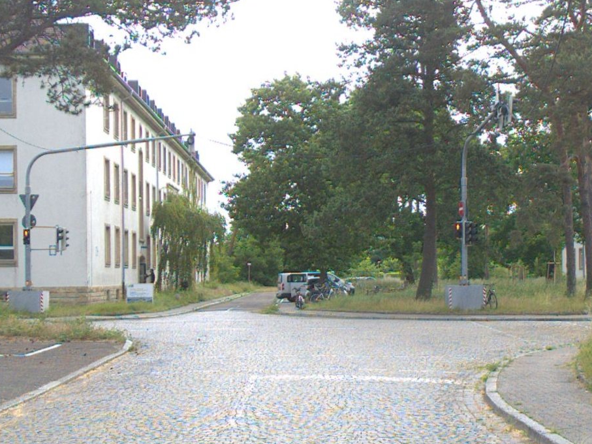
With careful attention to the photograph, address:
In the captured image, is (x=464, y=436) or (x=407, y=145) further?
(x=407, y=145)

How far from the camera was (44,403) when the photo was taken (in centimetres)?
1426

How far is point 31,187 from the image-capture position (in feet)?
173

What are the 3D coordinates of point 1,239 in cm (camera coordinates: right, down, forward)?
(-1536, 90, 5579)

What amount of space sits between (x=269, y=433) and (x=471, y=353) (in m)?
11.3

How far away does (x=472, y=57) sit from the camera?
4432cm

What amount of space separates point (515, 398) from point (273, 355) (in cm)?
818

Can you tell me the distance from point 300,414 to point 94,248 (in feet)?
143

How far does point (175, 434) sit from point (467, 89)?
33.4 meters

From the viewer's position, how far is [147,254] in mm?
72056

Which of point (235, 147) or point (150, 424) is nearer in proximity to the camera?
point (150, 424)

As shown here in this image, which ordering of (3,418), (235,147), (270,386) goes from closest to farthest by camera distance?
(3,418) < (270,386) < (235,147)

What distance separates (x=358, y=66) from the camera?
49.6m

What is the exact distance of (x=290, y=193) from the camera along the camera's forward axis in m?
59.1

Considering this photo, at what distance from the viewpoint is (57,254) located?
173 ft

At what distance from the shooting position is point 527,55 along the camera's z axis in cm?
4214

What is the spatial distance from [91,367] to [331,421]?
884 cm

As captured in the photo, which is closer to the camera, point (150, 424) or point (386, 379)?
point (150, 424)

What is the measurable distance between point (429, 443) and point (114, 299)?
2008 inches

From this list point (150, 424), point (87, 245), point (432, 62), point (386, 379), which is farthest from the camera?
point (87, 245)

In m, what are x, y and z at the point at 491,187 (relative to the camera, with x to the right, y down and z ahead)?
(9.17, -1.54, 49.26)

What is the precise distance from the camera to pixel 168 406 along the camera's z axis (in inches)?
507

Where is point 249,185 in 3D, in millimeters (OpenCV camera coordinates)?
(-2696, -2054, 61735)
